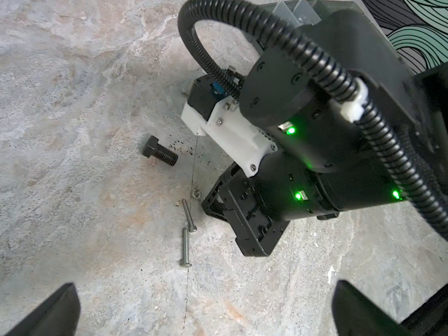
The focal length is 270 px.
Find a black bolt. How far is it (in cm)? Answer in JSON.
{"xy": [155, 150], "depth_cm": 31.3}
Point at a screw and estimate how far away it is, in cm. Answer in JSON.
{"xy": [192, 227], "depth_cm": 30.0}
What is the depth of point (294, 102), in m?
0.119
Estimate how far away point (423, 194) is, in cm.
10.9
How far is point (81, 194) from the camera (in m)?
0.277
